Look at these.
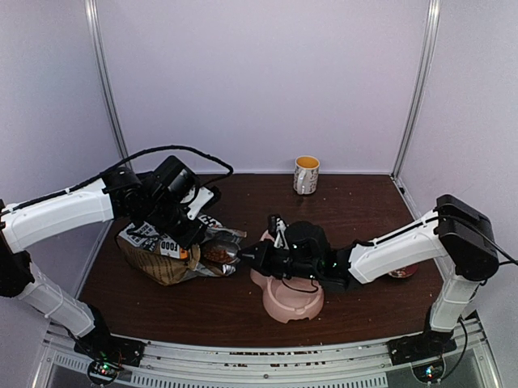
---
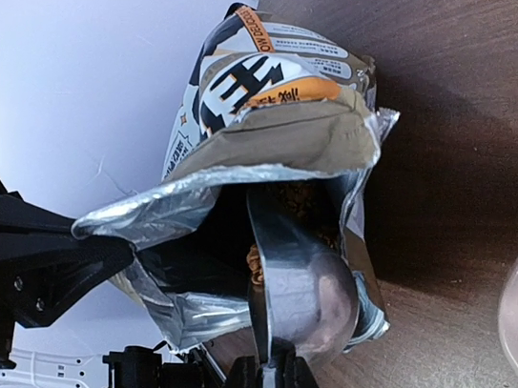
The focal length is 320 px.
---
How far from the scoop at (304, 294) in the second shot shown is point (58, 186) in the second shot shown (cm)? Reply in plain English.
The distance of point (58, 186) in the second shot shown from the scoop at (304, 294) in the second shot shown is about 58.2 cm.

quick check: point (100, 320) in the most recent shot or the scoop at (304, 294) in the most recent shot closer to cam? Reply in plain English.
Out of point (100, 320) in the most recent shot and the scoop at (304, 294) in the most recent shot, closest to the camera is the scoop at (304, 294) in the most recent shot.

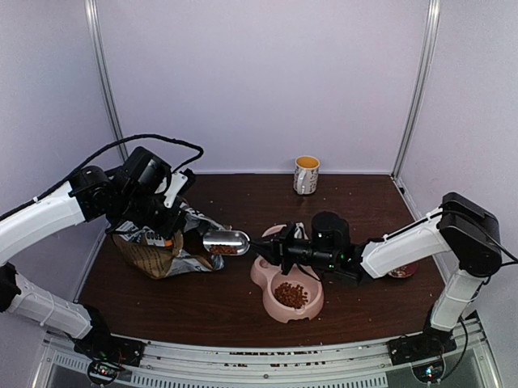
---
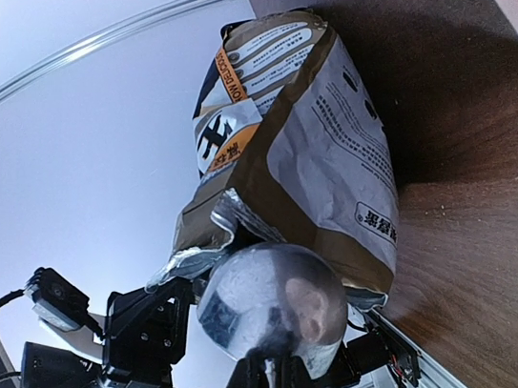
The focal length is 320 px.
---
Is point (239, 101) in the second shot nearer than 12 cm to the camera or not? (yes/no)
no

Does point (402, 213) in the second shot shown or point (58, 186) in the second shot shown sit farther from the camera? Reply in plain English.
Between point (402, 213) in the second shot shown and point (58, 186) in the second shot shown, the object deeper in the scene is point (58, 186) in the second shot shown.

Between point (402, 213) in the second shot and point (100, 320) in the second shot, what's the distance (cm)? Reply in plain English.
The 3D distance between point (402, 213) in the second shot and point (100, 320) in the second shot comes to 60.2 cm.

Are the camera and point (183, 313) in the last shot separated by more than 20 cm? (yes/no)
yes

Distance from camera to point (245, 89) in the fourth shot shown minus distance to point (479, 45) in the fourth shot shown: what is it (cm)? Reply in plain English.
Along the optical axis, point (245, 89) in the fourth shot shown is offset behind point (479, 45) in the fourth shot shown by 13.9 cm.

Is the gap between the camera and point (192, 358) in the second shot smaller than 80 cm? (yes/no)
yes

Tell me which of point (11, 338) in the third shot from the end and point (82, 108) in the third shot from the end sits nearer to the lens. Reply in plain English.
Of the two, point (11, 338) in the third shot from the end and point (82, 108) in the third shot from the end, the one nearest the camera is point (11, 338) in the third shot from the end.

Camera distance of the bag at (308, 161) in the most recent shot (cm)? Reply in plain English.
Seen from the camera, the bag at (308, 161) in the most recent shot lies at a depth of 18.8 cm.

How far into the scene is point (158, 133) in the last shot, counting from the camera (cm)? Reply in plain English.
Seen from the camera, point (158, 133) in the last shot lies at a depth of 66.4 cm.

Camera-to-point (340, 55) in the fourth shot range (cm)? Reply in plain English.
From the look of it, point (340, 55) in the fourth shot is 23.1 cm from the camera.

